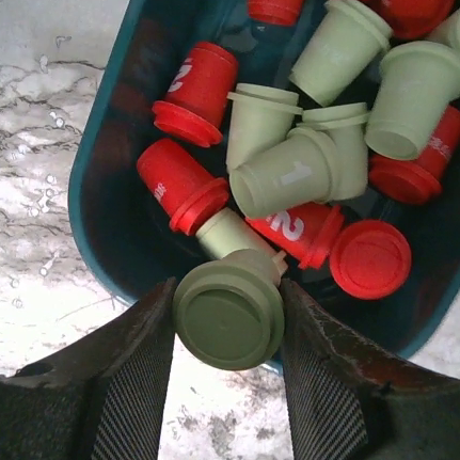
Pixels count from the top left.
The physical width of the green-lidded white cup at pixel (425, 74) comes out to 2.9 cm.
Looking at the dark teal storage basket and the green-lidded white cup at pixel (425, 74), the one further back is the dark teal storage basket.
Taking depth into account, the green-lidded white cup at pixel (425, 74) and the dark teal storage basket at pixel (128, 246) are 15.0 cm apart.
